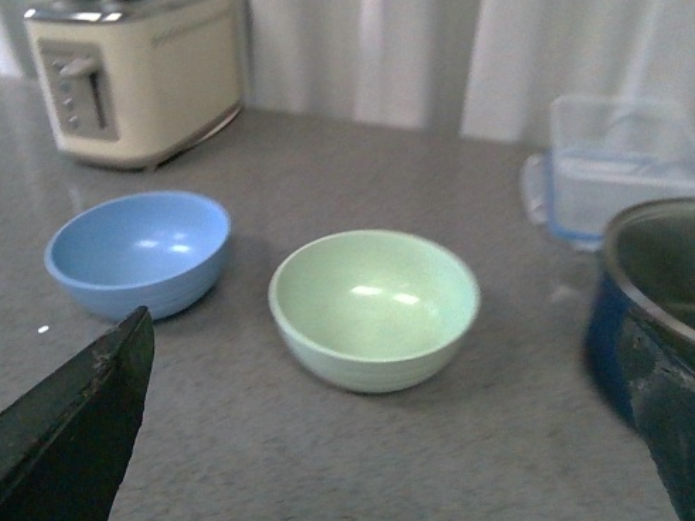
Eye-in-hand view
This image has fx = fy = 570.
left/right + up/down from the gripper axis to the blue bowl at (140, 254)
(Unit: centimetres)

left 17.0 and down 21.6

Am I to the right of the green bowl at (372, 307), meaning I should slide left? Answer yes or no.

No

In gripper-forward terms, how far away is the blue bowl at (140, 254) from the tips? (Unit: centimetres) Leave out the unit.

31.8

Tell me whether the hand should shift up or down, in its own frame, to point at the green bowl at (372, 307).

down

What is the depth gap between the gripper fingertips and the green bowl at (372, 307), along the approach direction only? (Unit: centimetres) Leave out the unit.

25.0

